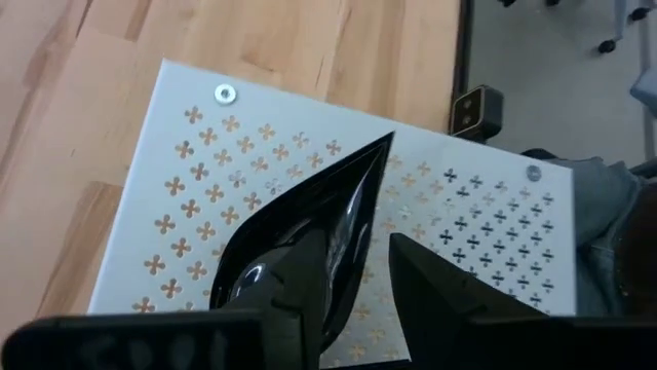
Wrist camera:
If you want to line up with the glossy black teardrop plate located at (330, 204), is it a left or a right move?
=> Left.
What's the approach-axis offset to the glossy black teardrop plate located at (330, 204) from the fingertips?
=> 27 millimetres.
